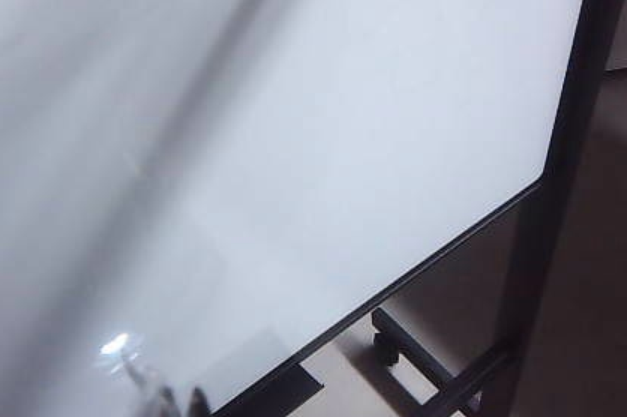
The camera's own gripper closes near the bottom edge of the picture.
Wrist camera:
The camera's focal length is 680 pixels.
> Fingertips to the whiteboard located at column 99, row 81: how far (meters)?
0.237 metres
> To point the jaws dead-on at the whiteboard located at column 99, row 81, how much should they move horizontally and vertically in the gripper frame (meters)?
0.060 metres to the left, then 0.049 metres down
